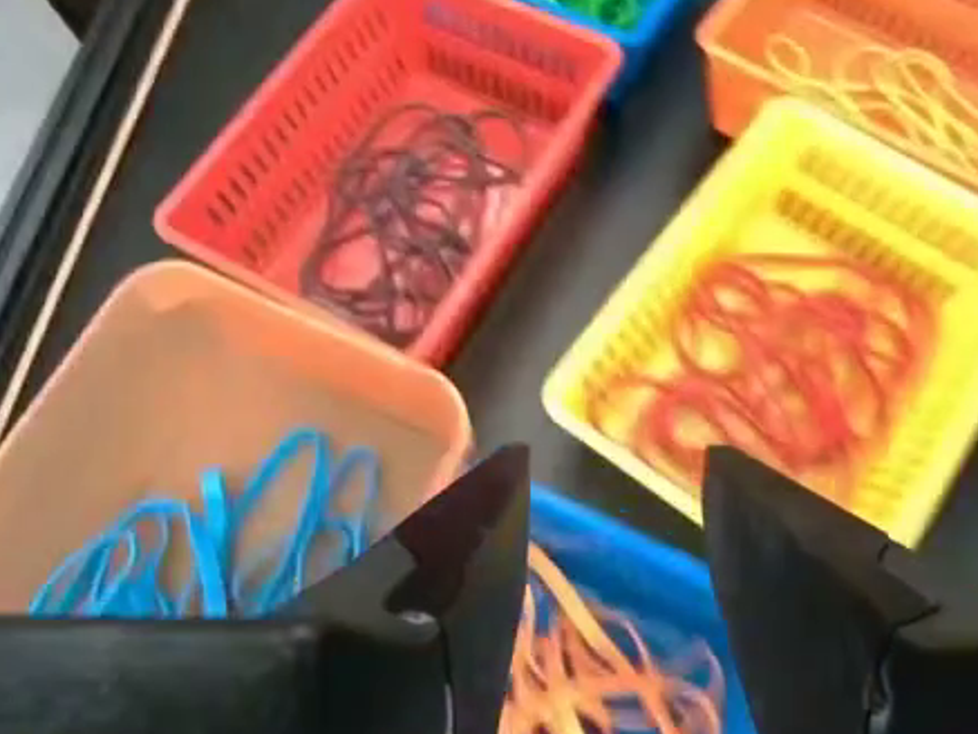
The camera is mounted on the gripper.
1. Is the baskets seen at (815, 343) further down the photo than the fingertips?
no
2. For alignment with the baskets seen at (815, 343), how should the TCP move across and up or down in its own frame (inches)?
right: 3.7; down: 1.6
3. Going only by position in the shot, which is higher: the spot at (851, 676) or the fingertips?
the fingertips
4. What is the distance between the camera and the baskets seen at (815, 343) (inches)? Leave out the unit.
11.3
